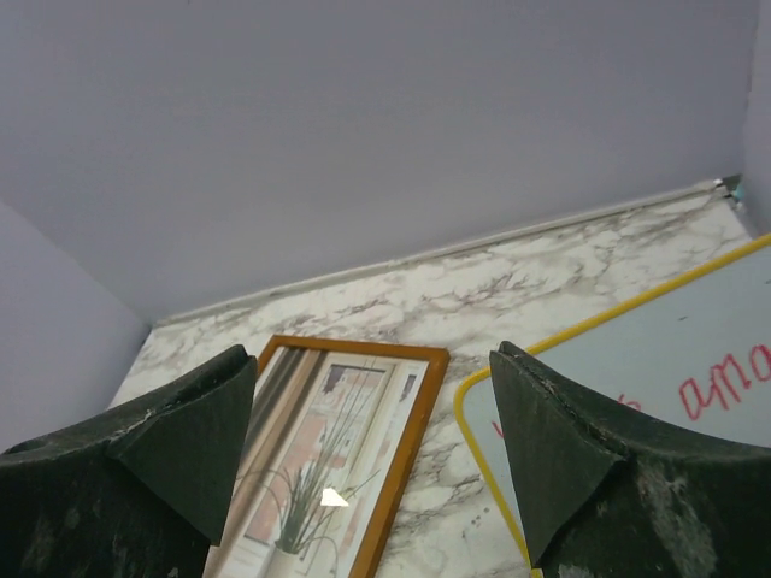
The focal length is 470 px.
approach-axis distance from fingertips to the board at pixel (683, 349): 10 centimetres
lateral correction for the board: Right
